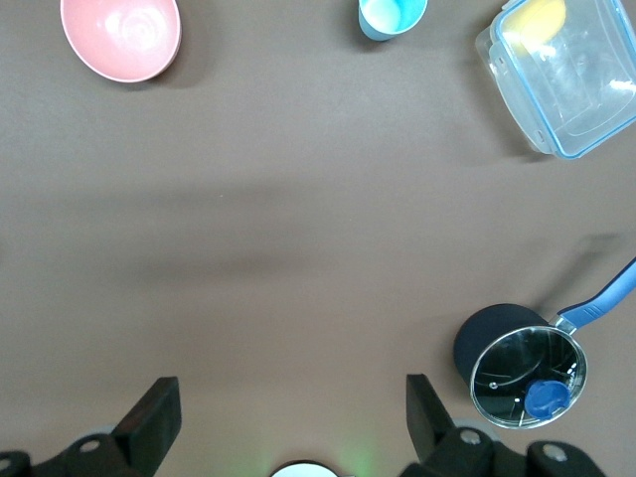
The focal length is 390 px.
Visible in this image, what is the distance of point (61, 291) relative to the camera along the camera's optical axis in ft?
1.914

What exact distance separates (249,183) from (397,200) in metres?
0.213

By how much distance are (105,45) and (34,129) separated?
16.1 cm

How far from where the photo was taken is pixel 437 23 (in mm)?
498

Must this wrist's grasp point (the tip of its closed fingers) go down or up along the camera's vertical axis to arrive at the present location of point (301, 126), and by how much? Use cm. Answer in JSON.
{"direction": "up", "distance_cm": 21.6}

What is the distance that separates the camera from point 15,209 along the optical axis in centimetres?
54.8

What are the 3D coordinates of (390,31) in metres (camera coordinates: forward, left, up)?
(0.493, -0.090, 0.270)

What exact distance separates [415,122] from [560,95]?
0.177m

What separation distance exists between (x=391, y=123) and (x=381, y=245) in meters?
0.176

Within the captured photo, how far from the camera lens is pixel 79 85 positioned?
0.508 m

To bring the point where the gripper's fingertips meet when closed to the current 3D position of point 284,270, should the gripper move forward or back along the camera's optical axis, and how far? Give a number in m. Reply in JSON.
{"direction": "forward", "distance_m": 0.419}

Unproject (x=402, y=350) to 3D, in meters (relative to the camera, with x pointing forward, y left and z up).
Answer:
(0.624, -0.134, -0.179)

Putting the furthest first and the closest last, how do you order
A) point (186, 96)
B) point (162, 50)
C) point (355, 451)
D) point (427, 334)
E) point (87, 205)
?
1. point (355, 451)
2. point (427, 334)
3. point (87, 205)
4. point (186, 96)
5. point (162, 50)

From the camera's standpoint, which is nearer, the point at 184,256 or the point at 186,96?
the point at 186,96

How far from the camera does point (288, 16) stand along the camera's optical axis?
49.2 centimetres

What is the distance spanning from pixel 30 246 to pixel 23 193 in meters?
0.080

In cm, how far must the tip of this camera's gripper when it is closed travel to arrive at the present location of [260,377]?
50.3

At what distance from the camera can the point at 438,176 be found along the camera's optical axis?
0.551 metres

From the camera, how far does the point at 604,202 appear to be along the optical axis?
0.566m

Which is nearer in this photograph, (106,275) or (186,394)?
(106,275)

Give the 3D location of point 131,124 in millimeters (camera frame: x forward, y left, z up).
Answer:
(522, 258, 158)

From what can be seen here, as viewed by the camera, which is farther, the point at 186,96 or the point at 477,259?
the point at 477,259

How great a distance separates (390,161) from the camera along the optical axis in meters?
0.543

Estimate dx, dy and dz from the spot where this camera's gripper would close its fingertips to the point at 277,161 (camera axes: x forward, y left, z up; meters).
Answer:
(0.376, 0.049, 0.170)

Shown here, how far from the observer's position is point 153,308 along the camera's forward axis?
594 mm

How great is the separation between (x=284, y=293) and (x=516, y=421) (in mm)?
401

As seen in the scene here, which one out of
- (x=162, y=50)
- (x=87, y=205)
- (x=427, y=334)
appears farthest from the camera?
(x=427, y=334)
